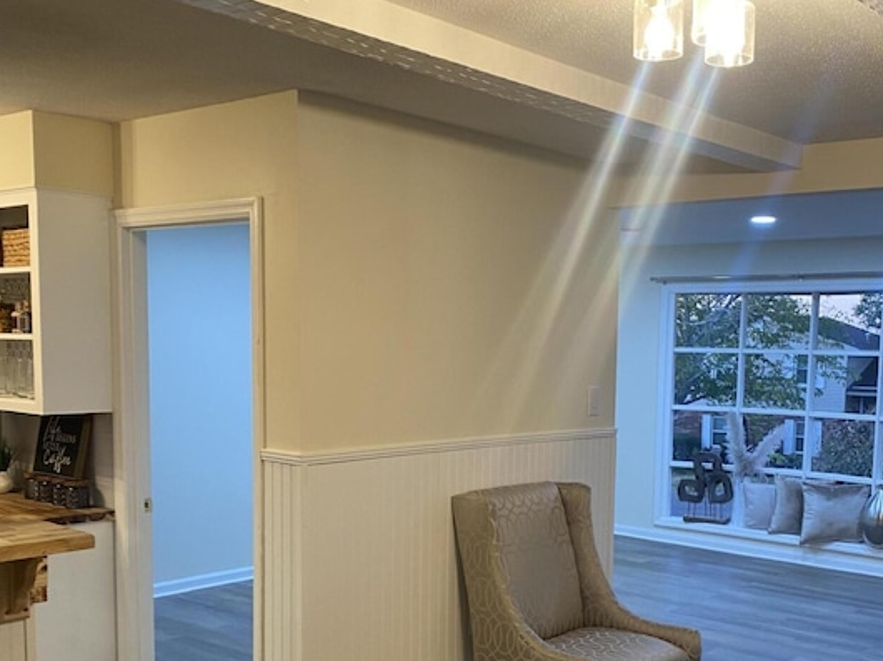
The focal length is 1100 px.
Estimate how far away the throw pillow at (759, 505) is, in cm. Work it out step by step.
Edge pixels: (759, 481), (759, 530)
Actual size ≈ 35.8 cm
Apparent size = 530 - 481 = 49 px
Depth = focal length · actual size / apparent size = 1100 · 35.8 / 49 = 803.7 cm
